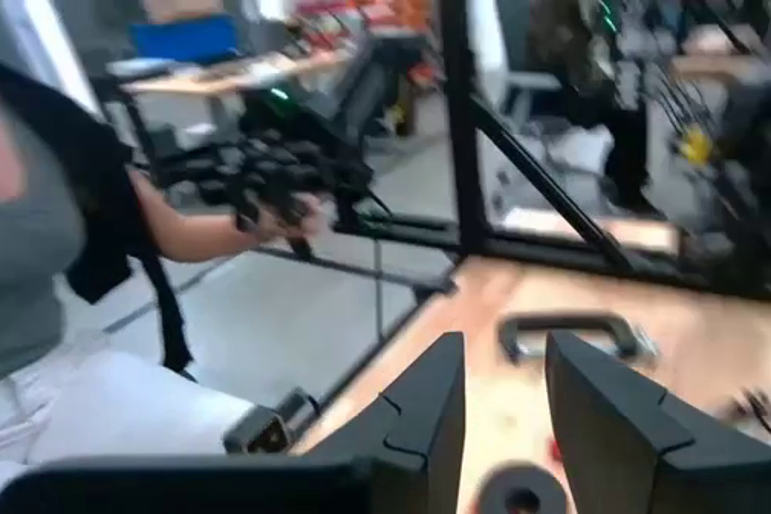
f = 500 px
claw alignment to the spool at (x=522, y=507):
Right 0.039 metres, down 0.235 metres
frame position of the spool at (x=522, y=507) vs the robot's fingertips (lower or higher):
Lower
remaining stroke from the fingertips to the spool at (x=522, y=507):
0.184 metres
